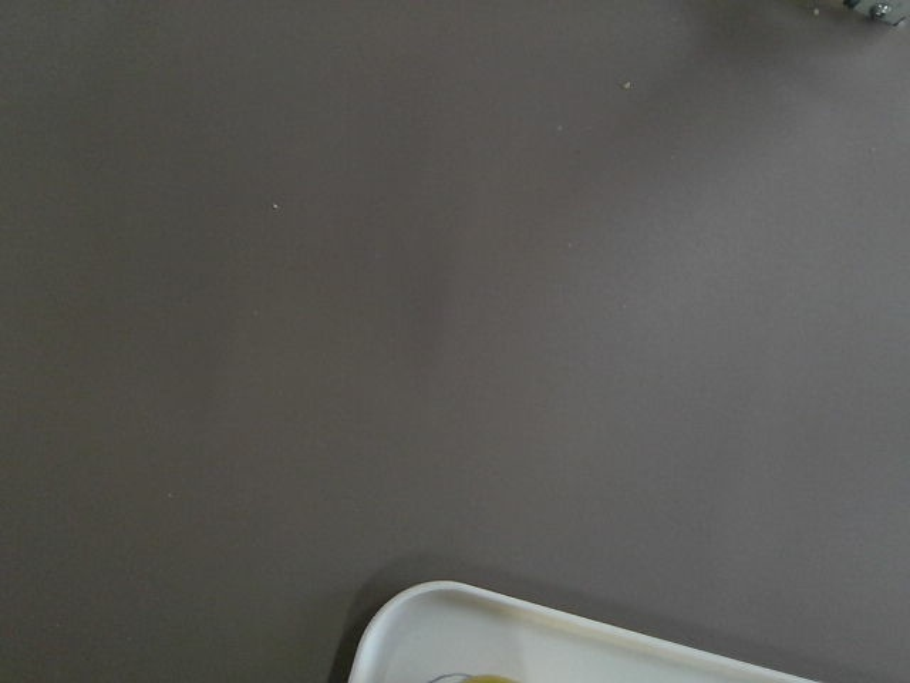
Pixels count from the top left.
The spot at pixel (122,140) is 0mm above the table.
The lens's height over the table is 295mm.
